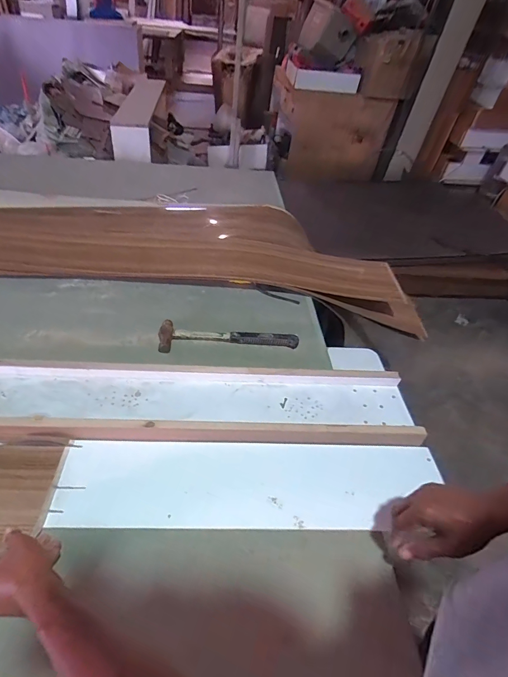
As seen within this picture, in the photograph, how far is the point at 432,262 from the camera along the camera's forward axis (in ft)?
7.980

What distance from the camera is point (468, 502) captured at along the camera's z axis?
48.8 cm

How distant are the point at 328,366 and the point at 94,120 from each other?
2.469 metres

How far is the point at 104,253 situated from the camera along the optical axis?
981 mm

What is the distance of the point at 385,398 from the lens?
756 millimetres

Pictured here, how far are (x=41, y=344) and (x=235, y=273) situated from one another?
50.6 centimetres

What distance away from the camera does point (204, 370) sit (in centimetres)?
71.8

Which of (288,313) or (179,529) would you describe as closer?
(179,529)

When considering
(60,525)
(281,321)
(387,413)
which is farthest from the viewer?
(281,321)

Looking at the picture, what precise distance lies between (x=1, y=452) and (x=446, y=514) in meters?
0.667

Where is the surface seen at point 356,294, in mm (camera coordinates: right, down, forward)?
(285, -125, 1038)

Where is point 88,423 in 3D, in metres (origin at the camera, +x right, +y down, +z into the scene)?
(-0.286, 0.147, 0.596)

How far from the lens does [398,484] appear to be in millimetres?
639

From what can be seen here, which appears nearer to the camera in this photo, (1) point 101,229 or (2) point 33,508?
(2) point 33,508

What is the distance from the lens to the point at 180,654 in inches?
17.06

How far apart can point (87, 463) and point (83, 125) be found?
7.991 feet

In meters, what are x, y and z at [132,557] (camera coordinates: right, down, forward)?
(-0.174, 0.312, 0.500)

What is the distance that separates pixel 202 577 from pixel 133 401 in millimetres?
312

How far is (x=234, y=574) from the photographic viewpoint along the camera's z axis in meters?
0.516

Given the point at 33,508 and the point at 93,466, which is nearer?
the point at 33,508

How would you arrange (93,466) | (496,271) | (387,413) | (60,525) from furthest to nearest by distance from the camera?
(496,271), (387,413), (93,466), (60,525)

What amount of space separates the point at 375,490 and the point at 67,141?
2562 millimetres

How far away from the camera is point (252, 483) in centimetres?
60.1
